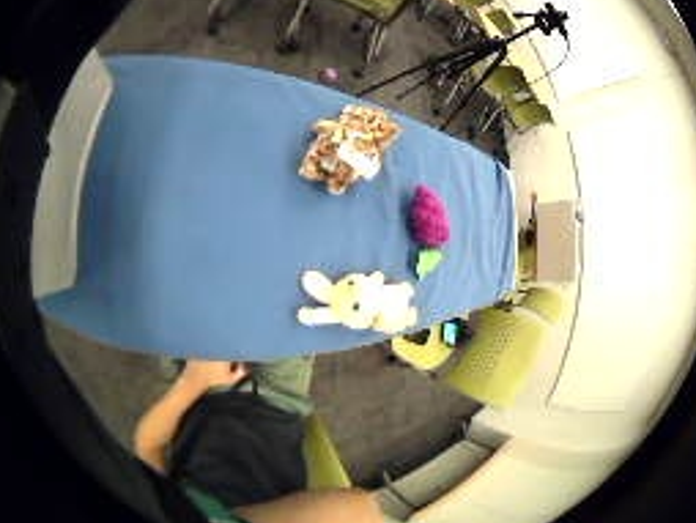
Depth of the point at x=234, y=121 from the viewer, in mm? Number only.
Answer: 222
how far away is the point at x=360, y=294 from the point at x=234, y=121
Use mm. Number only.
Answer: 309
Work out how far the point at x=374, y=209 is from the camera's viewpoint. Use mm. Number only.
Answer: 342
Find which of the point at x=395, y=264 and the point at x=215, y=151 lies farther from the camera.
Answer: point at x=395, y=264
